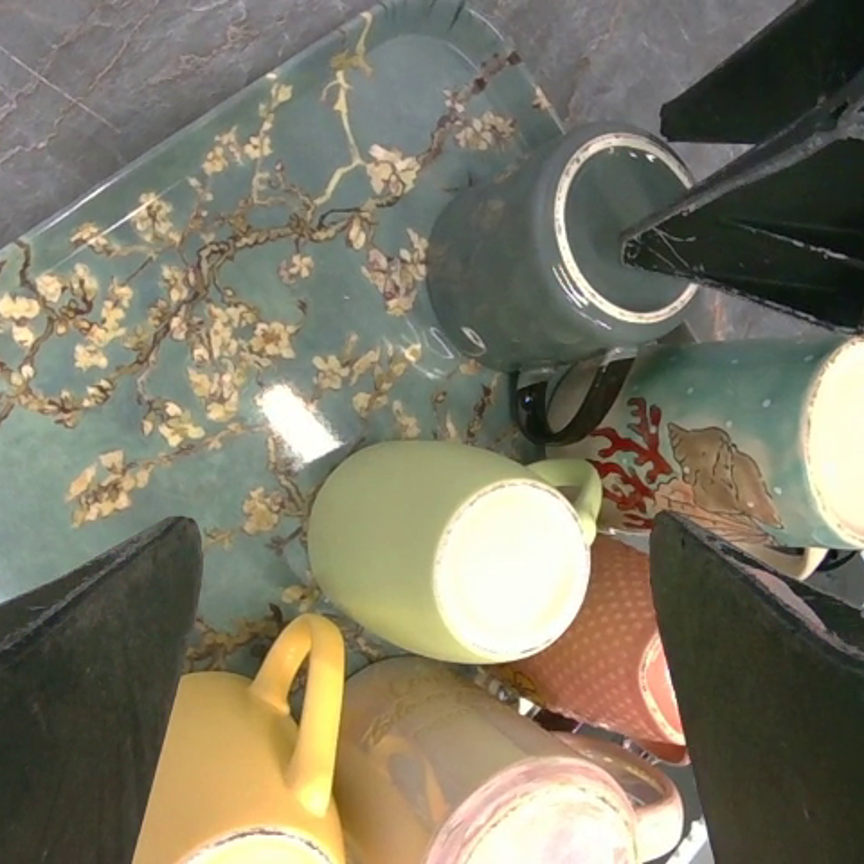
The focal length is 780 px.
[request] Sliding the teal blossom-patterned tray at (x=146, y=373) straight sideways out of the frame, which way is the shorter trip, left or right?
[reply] left
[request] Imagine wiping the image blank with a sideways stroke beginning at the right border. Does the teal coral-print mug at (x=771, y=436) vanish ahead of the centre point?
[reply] yes
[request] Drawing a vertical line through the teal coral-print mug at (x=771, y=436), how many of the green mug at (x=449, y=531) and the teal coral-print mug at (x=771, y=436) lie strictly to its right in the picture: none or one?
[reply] none
